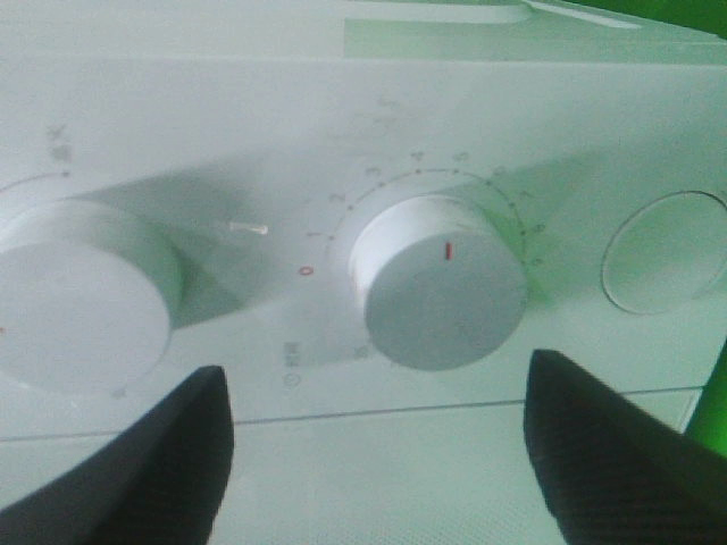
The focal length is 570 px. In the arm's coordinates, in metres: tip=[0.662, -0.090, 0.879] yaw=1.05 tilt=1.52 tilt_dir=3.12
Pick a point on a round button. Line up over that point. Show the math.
Round button: at (665, 251)
Going straight down, the gripper lands at: (364, 397)
Gap right in the image ≈ 0.015 m
Gap up in the image ≈ 0.035 m
Image right, in the arm's axes = (cos(yaw), sin(yaw)) = (cos(1.05), sin(1.05)) = (0.498, 0.867)
Image up, in the arm's axes = (-sin(yaw), cos(yaw)) = (-0.867, 0.498)
Move = gap right × image right + gap up × image up = 0.015 × (0.498, 0.867) + 0.035 × (-0.867, 0.498) = (-0.023, 0.030) m
Goal = tip + move = (0.662, -0.090) + (-0.023, 0.030) = (0.639, -0.060) m
Distance to move = √((-0.023)² + 0.030²) = 0.038 m
Lined up before the move (within 0.02 m)? 0.038 ≥ 0.02, so no
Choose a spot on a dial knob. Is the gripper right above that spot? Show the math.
Dial knob: at (437, 283)
Going straight down, the gripper lands at: (364, 397)
Gap right in the image ≈ 0.019 m
Gap up in the image ≈ 0.018 m
Image right, in the arm's axes = (cos(yaw), sin(yaw)) = (cos(1.05), sin(1.05)) = (0.498, 0.867)
Image up, in the arm's axes = (-sin(yaw), cos(yaw)) = (-0.867, 0.498)
Move = gap right × image right + gap up × image up = 0.019 × (0.498, 0.867) + 0.018 × (-0.867, 0.498) = (-0.006, 0.025) m
Goal = tip + move = (0.662, -0.090) + (-0.006, 0.025) = (0.656, -0.065) m
Distance to move = √((-0.006)² + 0.025²) = 0.026 m
Lined up (within 0.02 m)? 0.026 ≥ 0.02, so no
